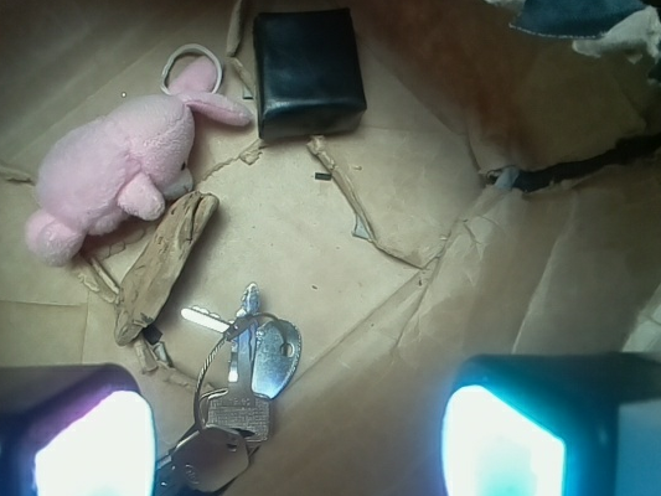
the black box at (306, 70) z distance from camera - 161 millimeters.
more distant: the pink plush toy at (112, 168) or the spot at (325, 455) - The spot at (325, 455).
camera depth of the crumpled paper strip at (164, 262) - 146 millimeters.
3D dist the spot at (216, 315) to the black box at (306, 70) - 106 millimeters.
